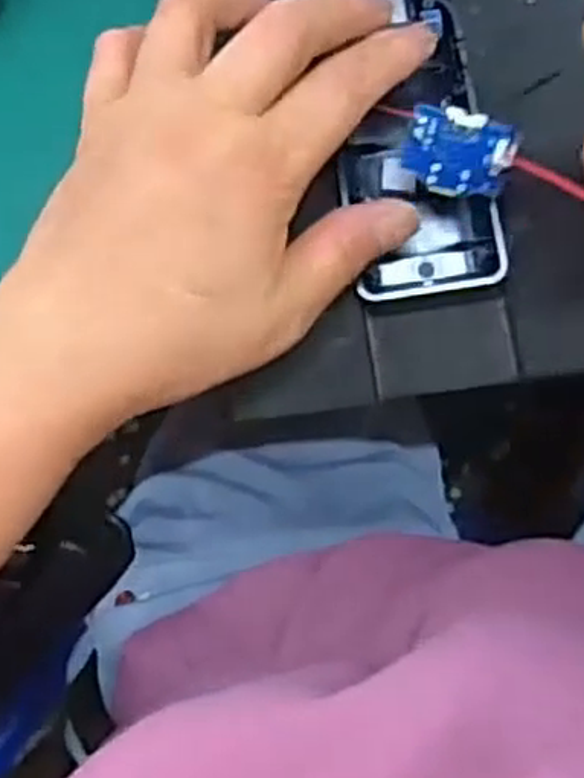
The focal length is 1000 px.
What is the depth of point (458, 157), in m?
0.29
